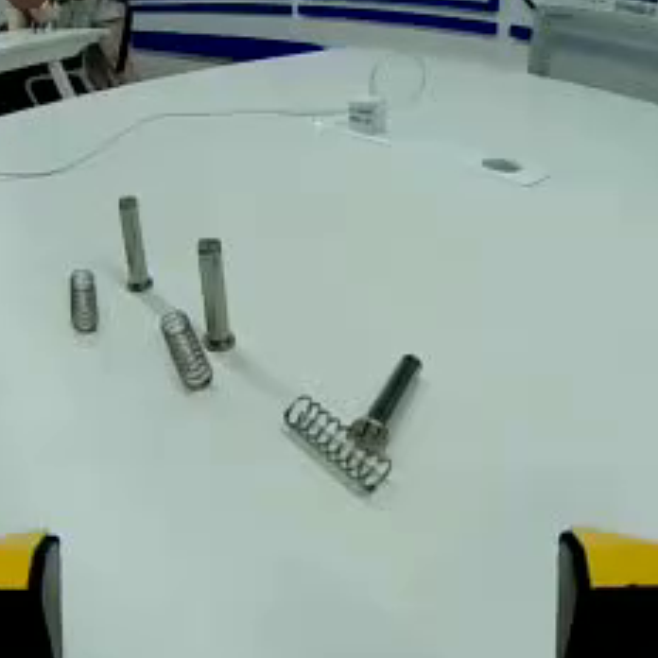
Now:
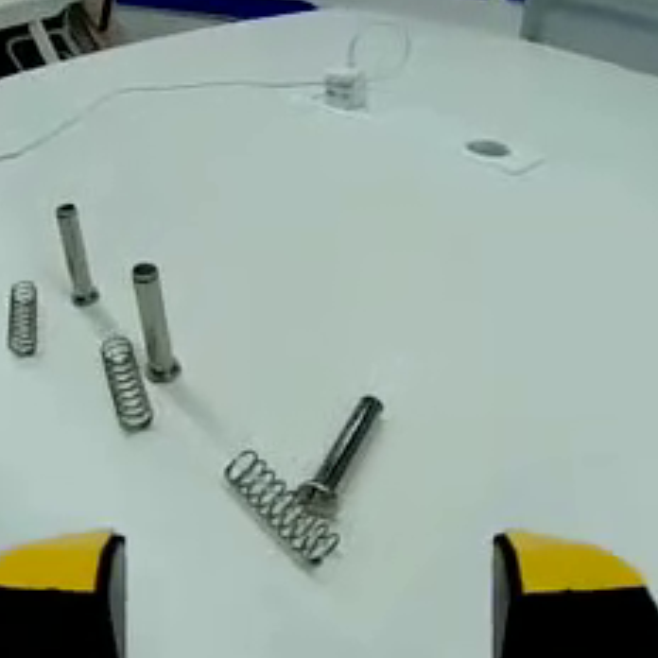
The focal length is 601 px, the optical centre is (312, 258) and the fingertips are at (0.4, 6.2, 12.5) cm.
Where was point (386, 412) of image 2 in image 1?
[424, 373]
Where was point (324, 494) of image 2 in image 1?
[377, 429]
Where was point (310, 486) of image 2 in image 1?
[364, 421]
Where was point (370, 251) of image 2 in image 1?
[400, 247]
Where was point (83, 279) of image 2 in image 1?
[140, 267]
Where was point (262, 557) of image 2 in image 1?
[318, 487]
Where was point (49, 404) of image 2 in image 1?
[109, 373]
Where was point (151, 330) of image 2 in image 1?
[211, 304]
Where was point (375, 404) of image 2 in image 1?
[415, 362]
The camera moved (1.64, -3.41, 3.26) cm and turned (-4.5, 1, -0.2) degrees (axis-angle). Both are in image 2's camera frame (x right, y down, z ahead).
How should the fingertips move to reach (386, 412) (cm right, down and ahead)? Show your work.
Match in image 1: (424, 373)
Lens distortion: small
Without the rotation = (424, 373) rotated by (4.5, -1, 0.2) degrees = (412, 325)
Disparity in y = 325 - 412 = -87 px
Pixels from centre = 325 - 258 = 67 px
Depth = (focal length * move down - pixels from centre * move ahead) / disparity = (601 * (-3.41) - 67 * 3.26) / (-87) = (-2049.41 - 218.42) / (-87) = -2267.83 / (-87) = 26.1 cm
Right of the camera ≈ 3.3 cm
Down from the camera ≈ 6.9 cm
From the fingertips = (right, down, depth) - fingertips = (3.3, 6.9, 26.1) - (0.4, 6.2, 12.5) = (2.9, 0.7, 13.6) cm
If I closed now, would that point be between the fingertips? no
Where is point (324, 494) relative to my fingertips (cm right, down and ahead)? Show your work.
Match in image 1: (377, 429)
Lens distortion: small
Without the rotation = (377, 429) rotated by (4.5, -1, 0.2) degrees = (365, 379)
Disparity in y = 379 - 494 = -115 px
Pixels from centre = 379 - 258 = 121 px
Depth = (focal length * move down - pixels from centre * move ahead) / disparity = (601 * (-3.41) - 121 * 3.26) / (-115) = (-2049.41 - 394.46) / (-115) = -2443.87 / (-115) = 21.3 cm
Right of the camera ≈ 0.5 cm
Down from the camera ≈ 8.8 cm
From the fingertips = (right, down, depth) - fingertips = (0.5, 8.8, 21.3) - (0.4, 6.2, 12.5) = (0.1, 2.6, 8.8) cm
If I closed now, would that point be between the fingertips? no
